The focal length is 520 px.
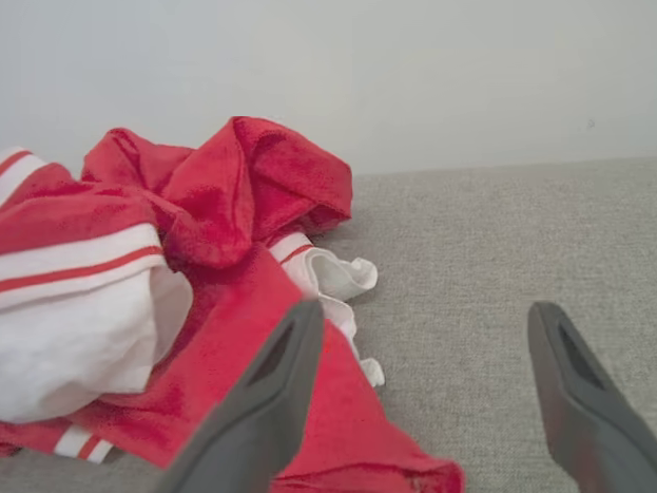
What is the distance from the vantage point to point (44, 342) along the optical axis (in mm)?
169

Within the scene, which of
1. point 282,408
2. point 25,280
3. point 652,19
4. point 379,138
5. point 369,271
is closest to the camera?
point 282,408

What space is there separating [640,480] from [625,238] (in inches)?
8.62

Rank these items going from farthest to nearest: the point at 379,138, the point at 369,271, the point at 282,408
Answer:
1. the point at 379,138
2. the point at 369,271
3. the point at 282,408

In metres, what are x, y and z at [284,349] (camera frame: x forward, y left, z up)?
(0.097, 0.007, -0.018)

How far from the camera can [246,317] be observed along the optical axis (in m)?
0.195

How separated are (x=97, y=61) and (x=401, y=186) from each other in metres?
0.375

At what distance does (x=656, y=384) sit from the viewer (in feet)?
0.586

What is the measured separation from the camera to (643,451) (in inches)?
2.68

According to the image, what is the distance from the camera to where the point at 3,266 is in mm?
178

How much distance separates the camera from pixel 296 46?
0.503 metres

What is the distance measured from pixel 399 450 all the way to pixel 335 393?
2.6 cm

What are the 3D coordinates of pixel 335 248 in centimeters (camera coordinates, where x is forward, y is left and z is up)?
(29.2, -0.5, -0.2)

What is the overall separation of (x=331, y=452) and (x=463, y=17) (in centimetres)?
41.4

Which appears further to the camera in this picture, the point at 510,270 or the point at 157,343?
the point at 510,270

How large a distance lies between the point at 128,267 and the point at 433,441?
0.117m

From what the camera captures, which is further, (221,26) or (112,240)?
(221,26)

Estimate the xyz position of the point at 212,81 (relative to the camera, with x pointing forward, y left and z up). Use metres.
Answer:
(0.543, 0.113, 0.163)

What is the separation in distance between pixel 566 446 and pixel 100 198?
6.66 inches

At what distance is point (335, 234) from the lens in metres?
0.304

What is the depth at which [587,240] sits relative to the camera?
0.254 metres

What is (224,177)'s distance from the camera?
0.238 m

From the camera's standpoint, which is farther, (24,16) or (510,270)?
(24,16)
